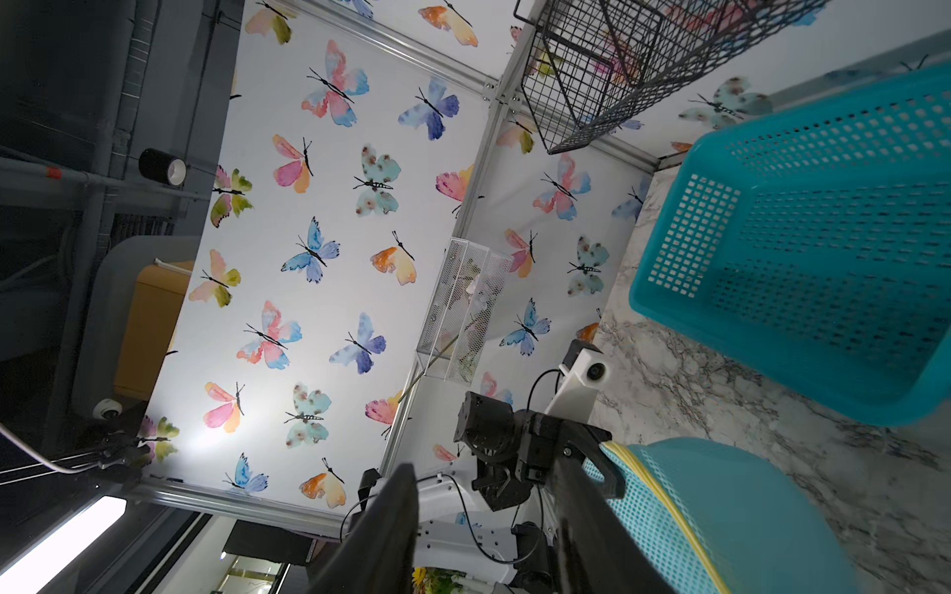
Horizontally, the yellow piping is offset from the gripper to the right.
Ignoring sideways offset, the yellow piping is ahead of the fingertips along the approach axis by five inches.
